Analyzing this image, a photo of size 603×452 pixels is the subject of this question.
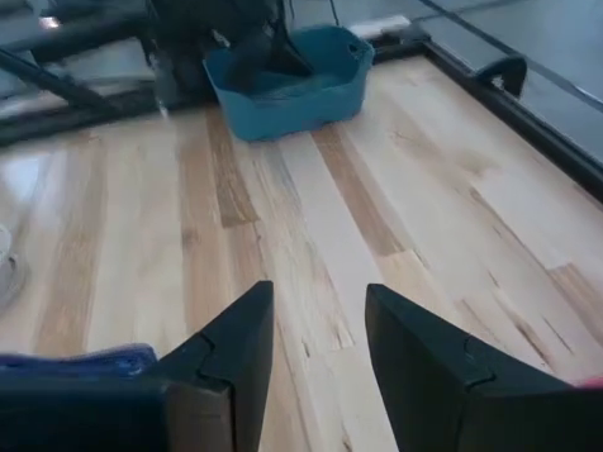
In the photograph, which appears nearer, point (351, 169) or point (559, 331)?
point (559, 331)

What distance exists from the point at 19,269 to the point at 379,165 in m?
0.394

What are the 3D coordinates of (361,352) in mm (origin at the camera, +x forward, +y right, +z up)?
(310, 45, -95)

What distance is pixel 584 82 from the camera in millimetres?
2367

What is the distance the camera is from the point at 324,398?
0.288 m

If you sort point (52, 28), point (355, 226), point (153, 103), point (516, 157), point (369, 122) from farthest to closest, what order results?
point (52, 28) > point (153, 103) > point (369, 122) > point (516, 157) > point (355, 226)

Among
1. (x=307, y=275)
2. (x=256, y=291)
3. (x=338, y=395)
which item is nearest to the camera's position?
(x=256, y=291)

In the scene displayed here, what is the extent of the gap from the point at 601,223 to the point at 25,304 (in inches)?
21.03

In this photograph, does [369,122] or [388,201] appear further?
[369,122]

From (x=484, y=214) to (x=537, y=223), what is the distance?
0.149 feet

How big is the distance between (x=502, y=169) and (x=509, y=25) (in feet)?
10.389

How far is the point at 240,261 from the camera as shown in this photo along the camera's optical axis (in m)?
0.388

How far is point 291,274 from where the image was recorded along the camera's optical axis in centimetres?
37.0

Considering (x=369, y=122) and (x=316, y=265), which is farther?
(x=369, y=122)

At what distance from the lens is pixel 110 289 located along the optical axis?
1.235ft

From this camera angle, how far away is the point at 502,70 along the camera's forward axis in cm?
55.2

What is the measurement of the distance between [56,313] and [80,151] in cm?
28.4

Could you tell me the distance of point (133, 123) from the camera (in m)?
0.600

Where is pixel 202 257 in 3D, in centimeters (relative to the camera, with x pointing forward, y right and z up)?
(39.5, -9.7, -3.1)

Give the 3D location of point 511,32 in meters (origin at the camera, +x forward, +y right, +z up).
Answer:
(2.935, 1.460, 1.352)

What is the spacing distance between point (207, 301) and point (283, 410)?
11.9 cm

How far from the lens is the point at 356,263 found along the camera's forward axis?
14.66 inches

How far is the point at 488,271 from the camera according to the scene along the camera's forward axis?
0.354 meters
